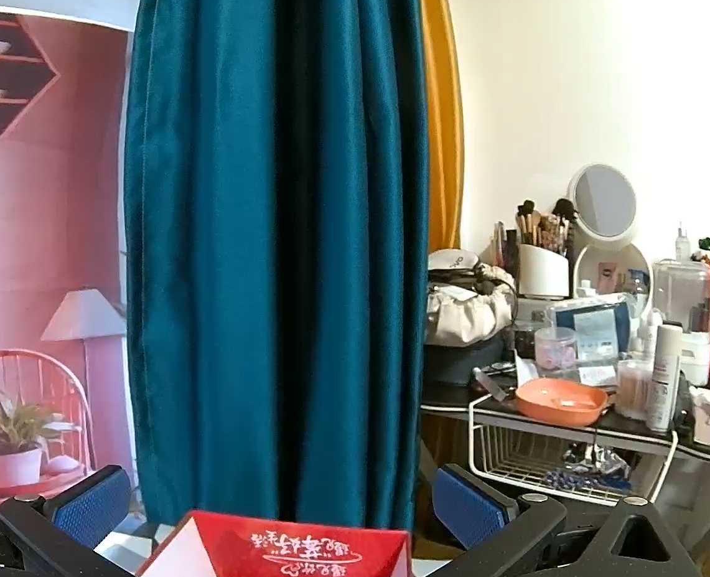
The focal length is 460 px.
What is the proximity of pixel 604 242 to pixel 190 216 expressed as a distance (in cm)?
90.0

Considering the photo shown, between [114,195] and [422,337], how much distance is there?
0.843 metres

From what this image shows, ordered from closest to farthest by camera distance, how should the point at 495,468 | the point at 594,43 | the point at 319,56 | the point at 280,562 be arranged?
the point at 280,562, the point at 319,56, the point at 495,468, the point at 594,43

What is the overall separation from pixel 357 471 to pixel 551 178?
2.792 feet

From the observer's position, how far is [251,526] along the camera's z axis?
21.69 inches

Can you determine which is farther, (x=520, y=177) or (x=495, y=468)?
(x=520, y=177)

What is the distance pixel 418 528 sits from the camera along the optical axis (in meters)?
0.985

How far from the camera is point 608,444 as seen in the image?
610 millimetres

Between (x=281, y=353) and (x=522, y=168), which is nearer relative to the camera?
(x=281, y=353)

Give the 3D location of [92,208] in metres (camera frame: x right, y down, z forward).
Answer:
(-0.638, -0.219, 1.016)

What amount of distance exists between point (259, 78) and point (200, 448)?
1.884 feet

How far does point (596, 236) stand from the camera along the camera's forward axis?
39.09 inches

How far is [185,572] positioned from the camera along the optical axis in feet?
1.567

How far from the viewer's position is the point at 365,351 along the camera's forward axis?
683 mm

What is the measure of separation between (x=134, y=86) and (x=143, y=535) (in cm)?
74.7

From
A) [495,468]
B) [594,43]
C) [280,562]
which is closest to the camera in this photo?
[280,562]

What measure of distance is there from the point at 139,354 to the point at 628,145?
1.162 m

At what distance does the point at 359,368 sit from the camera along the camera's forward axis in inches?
26.78

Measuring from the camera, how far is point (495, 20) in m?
1.155

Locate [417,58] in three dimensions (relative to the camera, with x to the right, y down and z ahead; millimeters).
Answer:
(125, -420, 773)

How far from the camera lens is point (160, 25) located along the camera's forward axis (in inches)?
22.68

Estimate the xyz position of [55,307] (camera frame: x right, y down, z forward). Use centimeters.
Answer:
(-70.3, 2.4, 93.8)
